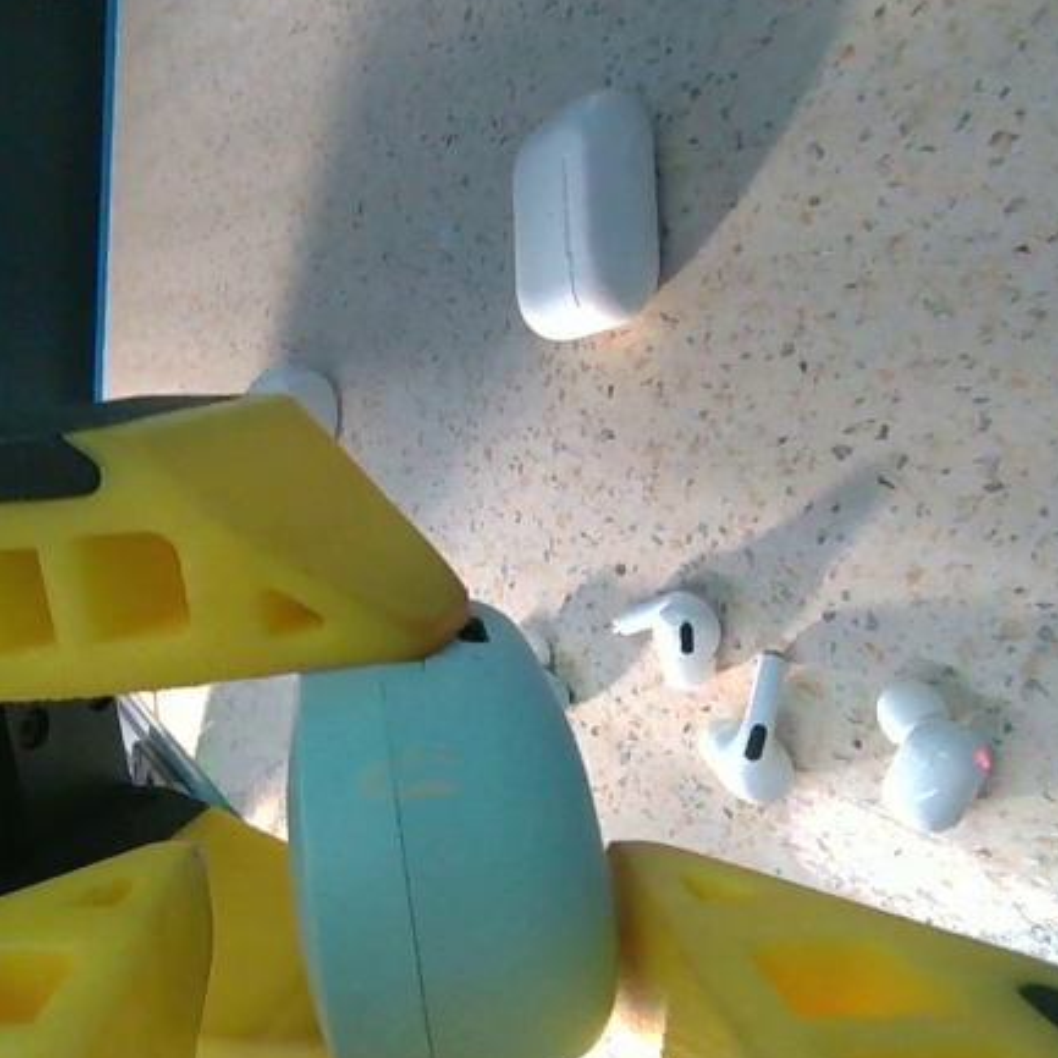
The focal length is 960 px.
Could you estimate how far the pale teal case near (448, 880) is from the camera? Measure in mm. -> Around 75 millimeters.
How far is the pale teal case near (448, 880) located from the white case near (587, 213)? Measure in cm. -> Around 19.7 centimeters.
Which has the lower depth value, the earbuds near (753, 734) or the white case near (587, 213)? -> The earbuds.
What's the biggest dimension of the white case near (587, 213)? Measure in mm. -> Around 58 millimeters.
